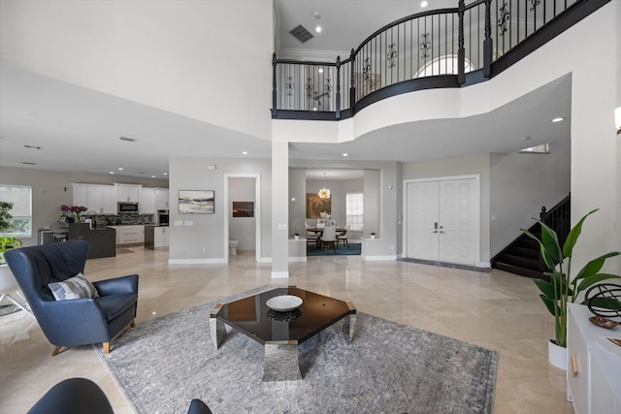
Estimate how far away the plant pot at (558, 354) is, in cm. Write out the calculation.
Endpoints: (554, 339), (554, 366)
Real size ≈ 25.0 cm
Size in the image = 366 - 339 = 27 px
Focal length ≈ 250 px
Distance = focal length * real size / size in the image = 250 * 25.0 / 27 = 231.5 cm
